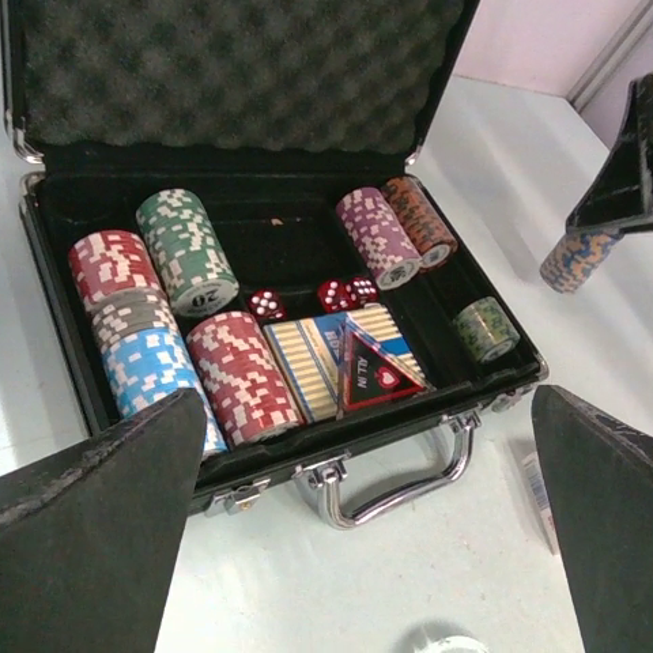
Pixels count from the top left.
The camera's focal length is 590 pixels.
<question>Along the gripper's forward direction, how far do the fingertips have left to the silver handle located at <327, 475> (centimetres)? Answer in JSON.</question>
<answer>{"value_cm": 5.1}</answer>
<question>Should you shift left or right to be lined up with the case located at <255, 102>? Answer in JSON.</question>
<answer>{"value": "left"}</answer>
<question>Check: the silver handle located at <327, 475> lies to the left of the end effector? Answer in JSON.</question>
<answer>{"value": true}</answer>
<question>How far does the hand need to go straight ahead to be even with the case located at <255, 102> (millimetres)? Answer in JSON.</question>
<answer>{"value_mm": 277}</answer>
